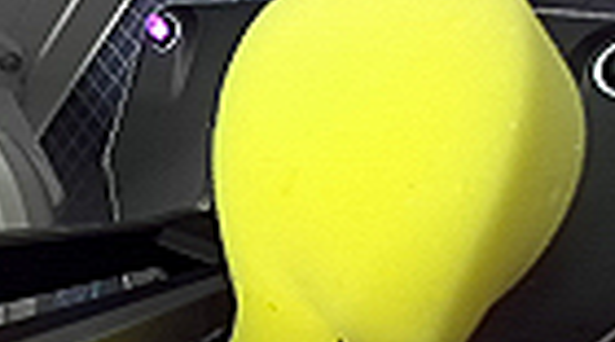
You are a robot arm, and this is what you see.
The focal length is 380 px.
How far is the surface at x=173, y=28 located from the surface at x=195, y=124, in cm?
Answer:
About 14 cm
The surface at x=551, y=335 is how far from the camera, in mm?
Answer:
About 339 mm
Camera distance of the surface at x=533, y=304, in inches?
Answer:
About 14 in
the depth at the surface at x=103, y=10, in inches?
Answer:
About 37 in
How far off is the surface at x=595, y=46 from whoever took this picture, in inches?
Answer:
About 14 in
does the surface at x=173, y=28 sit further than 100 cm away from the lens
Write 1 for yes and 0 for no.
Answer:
0
